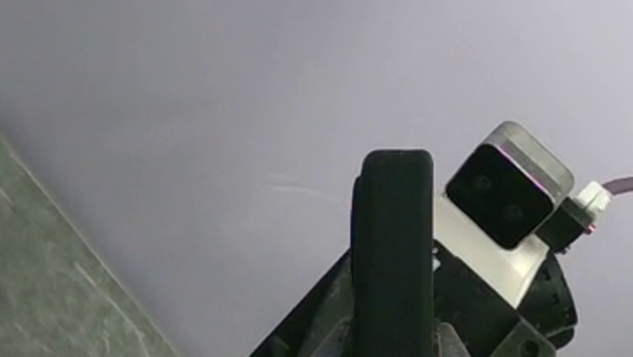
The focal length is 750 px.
1. So is the surface at <87, 349> further from the camera than 51 cm, would you say? True or false?
True.
2. Measured from the camera, is the surface at <151, 47> farther than the surface at <548, 184>? True or false?
True.
3. Identify the one closer to the camera: the surface at <325, 155> or the surface at <30, 314>.
The surface at <30, 314>.
4. Give me the direct distance from the surface at <351, 123> to the surface at <30, 314>. Report lengths in centimetres.
Approx. 36.5 cm.
5. Tell me the distance from the camera to the surface at <351, 123>. Report lengths in centimetres.
Approx. 82.7 cm.
